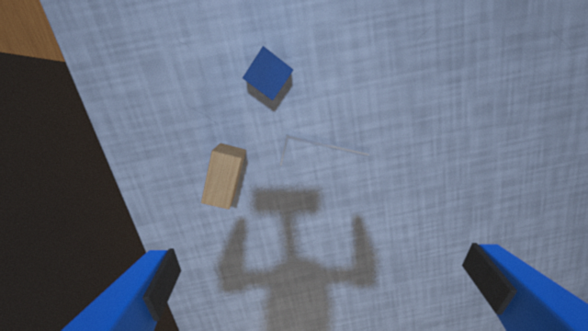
Prompt: How far forward is the hex key near [316, 142], measured from the fingertips along where the gripper points?
[A] 29.4 cm
[B] 4.7 cm
[C] 8.7 cm
[D] 16.0 cm
Response: [D]

Prompt: Which way is the block near [267, 73], left or right of the gripper jaws?
[A] left
[B] right
Response: [A]

Prompt: What is the projected distance from the fingertips to the spot at [356, 89] along the approach direction?
[A] 4.6 cm
[B] 11.2 cm
[C] 7.2 cm
[D] 17.7 cm
Response: [D]

Prompt: Hey, is the block near [222, 176] within 34 cm of your fingertips right now?
[A] No
[B] Yes
Response: [B]

Prompt: Tell me the sideways offset of the spot at [356, 89] relative to the end effector.
[A] 5.1 cm left
[B] 5.1 cm right
Response: [B]

